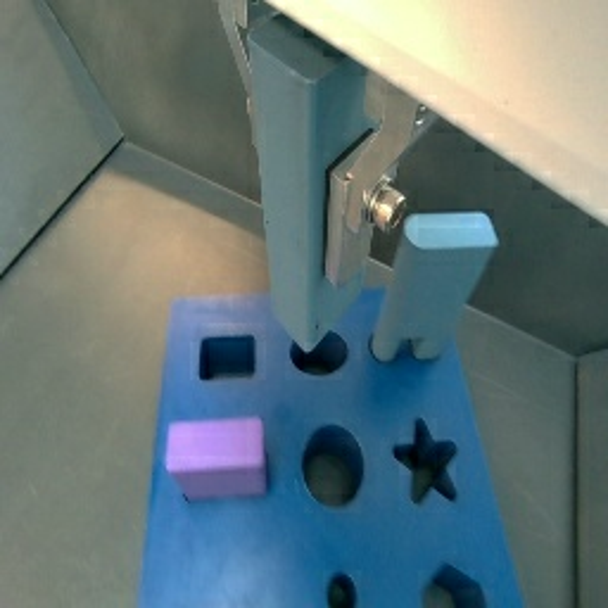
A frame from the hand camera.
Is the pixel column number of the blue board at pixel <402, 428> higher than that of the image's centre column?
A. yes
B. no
A.
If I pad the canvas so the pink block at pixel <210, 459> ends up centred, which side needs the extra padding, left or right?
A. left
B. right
A.
